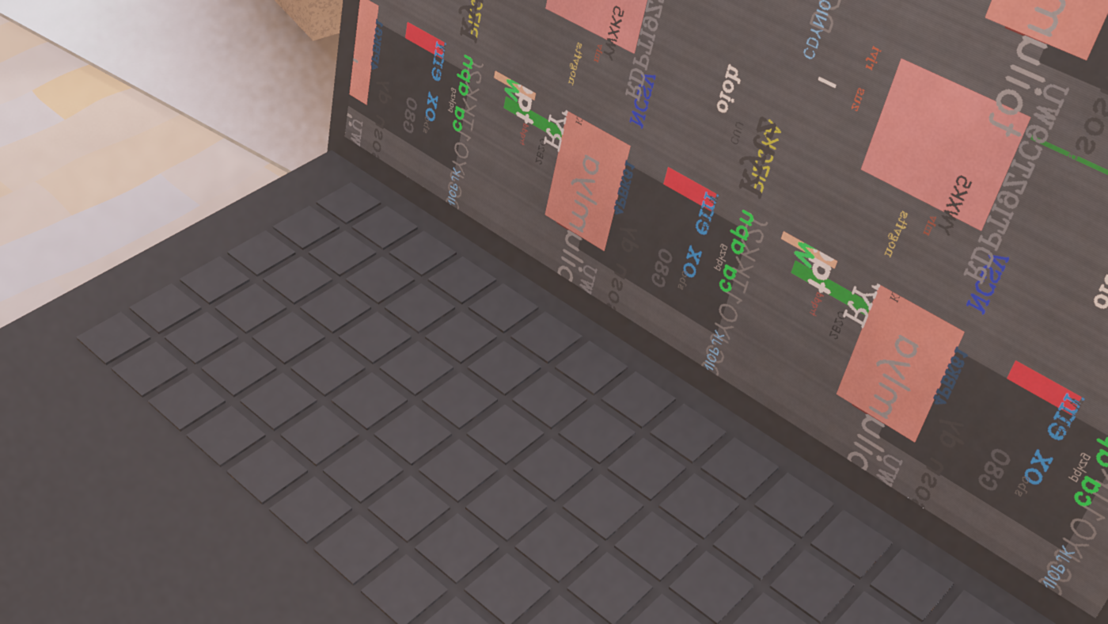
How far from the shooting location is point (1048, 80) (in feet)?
0.952

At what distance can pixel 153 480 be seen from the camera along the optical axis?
0.357 m

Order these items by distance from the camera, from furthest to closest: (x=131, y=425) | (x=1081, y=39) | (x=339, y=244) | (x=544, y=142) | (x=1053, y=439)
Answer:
(x=339, y=244)
(x=544, y=142)
(x=131, y=425)
(x=1053, y=439)
(x=1081, y=39)

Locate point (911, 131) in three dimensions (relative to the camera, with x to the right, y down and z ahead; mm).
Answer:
(88, -45, 316)

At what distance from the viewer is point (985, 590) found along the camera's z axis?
1.116 ft

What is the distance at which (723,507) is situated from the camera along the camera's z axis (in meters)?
0.356

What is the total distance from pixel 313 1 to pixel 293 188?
119 mm

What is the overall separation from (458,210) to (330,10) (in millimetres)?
155

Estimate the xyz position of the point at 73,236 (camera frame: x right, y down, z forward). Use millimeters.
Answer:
(-170, -27, 452)

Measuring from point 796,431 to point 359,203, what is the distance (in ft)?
0.572

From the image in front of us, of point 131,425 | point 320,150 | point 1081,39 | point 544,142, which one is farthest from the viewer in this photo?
point 320,150

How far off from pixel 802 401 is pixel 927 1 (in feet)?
0.387

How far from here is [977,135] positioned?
1.002 ft

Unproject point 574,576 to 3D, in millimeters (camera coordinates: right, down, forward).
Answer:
(5, 70, 339)

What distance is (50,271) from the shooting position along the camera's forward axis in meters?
0.439

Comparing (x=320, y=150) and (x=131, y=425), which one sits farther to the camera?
(x=320, y=150)

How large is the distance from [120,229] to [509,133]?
151mm

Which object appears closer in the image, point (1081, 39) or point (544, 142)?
point (1081, 39)

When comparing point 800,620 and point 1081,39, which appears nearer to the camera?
point 1081,39

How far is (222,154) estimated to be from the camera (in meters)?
0.490

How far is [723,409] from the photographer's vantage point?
1.261ft

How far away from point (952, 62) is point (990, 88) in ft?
0.036

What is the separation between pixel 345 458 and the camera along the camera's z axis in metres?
0.364
